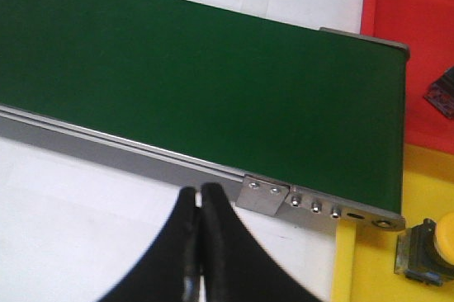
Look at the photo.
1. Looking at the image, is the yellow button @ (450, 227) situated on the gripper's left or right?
right
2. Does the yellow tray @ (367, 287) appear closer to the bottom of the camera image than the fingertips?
yes
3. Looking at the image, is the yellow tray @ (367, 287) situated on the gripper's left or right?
right
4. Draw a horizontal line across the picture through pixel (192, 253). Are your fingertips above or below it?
above
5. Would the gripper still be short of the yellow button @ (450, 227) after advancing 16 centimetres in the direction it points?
no
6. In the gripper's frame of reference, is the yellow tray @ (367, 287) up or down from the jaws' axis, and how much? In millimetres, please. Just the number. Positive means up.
-173
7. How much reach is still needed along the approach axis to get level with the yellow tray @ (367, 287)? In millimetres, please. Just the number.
153
